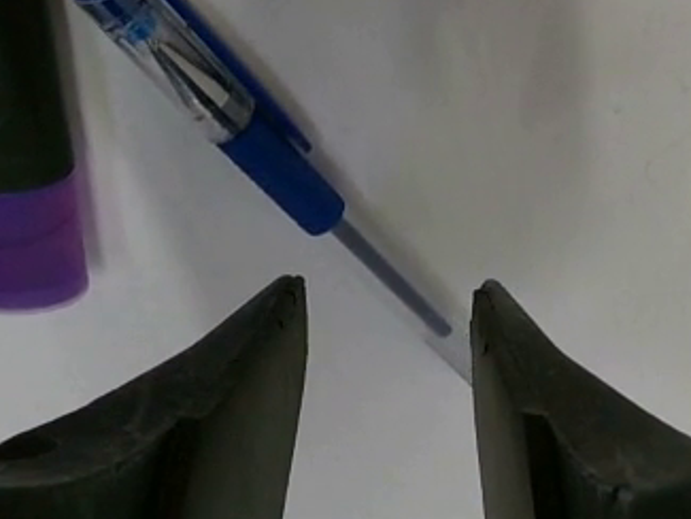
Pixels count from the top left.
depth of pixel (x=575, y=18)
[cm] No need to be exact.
14cm
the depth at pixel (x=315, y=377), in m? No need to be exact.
0.22m
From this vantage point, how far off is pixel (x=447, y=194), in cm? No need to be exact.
18cm
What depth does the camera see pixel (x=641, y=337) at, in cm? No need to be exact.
22cm
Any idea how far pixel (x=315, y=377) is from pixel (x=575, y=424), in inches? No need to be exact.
6in
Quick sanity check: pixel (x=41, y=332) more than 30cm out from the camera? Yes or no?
no
